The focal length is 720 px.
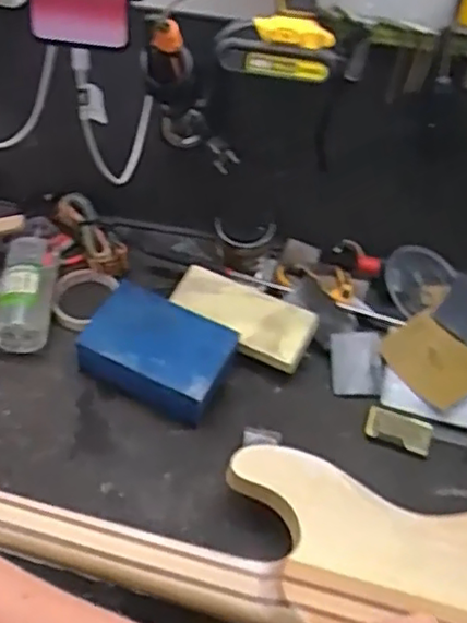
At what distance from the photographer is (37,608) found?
331 mm

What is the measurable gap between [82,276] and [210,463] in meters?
0.298

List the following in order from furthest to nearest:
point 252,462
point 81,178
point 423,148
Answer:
point 81,178
point 423,148
point 252,462

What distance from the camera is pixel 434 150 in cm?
81.3

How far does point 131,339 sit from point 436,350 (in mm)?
373

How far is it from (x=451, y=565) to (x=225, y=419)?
0.280 m

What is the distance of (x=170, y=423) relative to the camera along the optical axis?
824 millimetres

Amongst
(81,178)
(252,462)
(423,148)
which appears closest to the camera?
(252,462)

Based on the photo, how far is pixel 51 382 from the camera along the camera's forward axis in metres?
0.838

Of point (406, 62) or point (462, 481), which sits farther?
point (462, 481)

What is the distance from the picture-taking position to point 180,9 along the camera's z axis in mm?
699

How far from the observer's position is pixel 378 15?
712 mm

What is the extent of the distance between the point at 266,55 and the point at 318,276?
1.246 feet

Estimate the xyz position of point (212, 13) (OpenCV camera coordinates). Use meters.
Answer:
(-0.021, -0.303, 0.713)

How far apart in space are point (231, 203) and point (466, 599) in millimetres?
526

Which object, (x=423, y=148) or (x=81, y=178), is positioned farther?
(x=81, y=178)

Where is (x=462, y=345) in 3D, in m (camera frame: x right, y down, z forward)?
(0.280, 0.041, 0.895)

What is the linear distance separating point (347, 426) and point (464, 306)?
0.221 meters

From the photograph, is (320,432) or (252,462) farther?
(320,432)

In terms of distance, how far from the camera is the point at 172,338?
2.746 feet

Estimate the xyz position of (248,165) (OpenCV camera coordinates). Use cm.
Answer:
(1.8, -18.2, 88.5)

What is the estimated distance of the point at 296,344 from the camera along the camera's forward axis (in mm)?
838

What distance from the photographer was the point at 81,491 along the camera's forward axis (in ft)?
2.558
